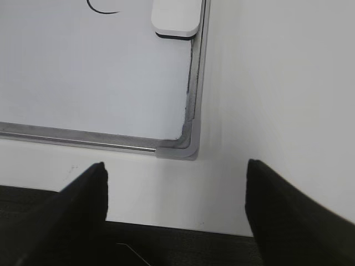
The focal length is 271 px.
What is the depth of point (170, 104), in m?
0.323
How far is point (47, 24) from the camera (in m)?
0.368
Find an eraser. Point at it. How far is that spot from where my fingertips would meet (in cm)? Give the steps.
Where the fingertips would meet: pixel (175, 180), depth ≈ 12.1 cm
Eraser: pixel (175, 16), depth ≈ 33.8 cm
Forward = object depth - fingertip depth = 33.8 - 12.1 = 21.7 cm
Right of the fingertips ≈ -0.2 cm
Down from the fingertips ≈ -15.7 cm
Total distance = sqrt(forward^2 + right^2 + down^2) = sqrt(21.7^2 + (-0.2)^2 + (-15.7)^2) = 26.8 cm
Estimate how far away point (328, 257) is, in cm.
6.2
